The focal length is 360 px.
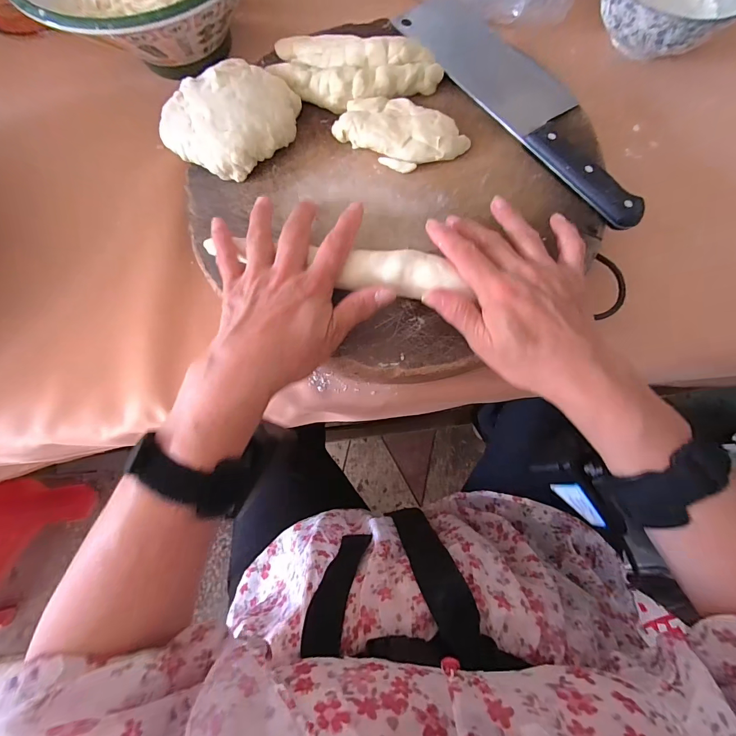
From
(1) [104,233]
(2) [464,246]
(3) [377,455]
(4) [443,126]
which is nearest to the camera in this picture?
(2) [464,246]

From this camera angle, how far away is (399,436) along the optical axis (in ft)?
3.223

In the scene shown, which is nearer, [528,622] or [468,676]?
[468,676]

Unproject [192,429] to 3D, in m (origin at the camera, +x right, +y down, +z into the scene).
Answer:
(-0.098, 0.034, 0.205)

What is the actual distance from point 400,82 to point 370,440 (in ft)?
2.664

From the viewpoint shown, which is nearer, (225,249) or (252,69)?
(225,249)

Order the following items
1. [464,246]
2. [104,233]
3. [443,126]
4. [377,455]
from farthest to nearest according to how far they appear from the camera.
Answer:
[377,455]
[104,233]
[443,126]
[464,246]

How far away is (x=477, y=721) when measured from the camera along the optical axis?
0.174 meters

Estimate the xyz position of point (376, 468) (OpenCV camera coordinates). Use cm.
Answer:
(2.3, 26.8, 97.4)

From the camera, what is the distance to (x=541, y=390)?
237mm

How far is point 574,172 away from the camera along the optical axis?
28.5 cm

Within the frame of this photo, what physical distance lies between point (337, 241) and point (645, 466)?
0.797 feet

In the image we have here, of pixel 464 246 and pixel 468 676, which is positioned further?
pixel 464 246

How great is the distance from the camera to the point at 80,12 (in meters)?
0.322

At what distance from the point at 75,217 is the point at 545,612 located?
0.521 metres

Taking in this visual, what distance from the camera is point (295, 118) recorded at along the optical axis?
1.044ft

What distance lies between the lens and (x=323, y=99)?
317 millimetres

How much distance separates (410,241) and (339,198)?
0.242 ft

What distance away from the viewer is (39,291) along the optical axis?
0.335 metres

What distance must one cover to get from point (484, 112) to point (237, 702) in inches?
17.43

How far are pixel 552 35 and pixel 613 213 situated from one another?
0.866 feet

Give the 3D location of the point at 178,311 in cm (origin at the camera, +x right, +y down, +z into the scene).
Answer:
(-17.0, -5.1, 32.9)

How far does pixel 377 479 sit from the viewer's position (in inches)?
38.13
